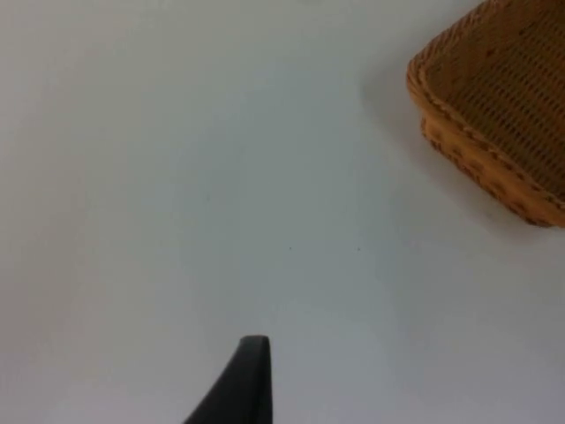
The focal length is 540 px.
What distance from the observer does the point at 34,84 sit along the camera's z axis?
0.46m

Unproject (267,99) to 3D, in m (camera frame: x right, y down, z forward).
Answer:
(-0.017, -0.107, 0.474)

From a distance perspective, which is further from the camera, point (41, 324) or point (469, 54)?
point (469, 54)

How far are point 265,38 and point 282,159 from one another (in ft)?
0.42

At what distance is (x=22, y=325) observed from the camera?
37.9cm

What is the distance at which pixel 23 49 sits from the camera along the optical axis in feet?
1.54

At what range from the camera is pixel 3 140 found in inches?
17.03

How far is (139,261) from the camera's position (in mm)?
405

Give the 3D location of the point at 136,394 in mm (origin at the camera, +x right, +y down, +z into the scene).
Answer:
(-101, 117, 369)

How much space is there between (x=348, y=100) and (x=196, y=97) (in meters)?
0.13

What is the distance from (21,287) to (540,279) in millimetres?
392

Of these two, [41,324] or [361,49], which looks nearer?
[41,324]

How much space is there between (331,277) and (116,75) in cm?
25.2

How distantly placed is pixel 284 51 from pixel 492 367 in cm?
31.8

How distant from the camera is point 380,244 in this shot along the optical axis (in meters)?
0.43

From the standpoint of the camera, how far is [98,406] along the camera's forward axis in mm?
364

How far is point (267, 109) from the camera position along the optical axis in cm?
47.0

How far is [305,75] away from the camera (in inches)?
19.23

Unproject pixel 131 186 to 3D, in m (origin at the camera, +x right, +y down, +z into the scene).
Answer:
(-0.122, -0.028, 0.428)

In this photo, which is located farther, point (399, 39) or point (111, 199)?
point (399, 39)

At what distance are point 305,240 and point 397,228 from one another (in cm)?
7.6
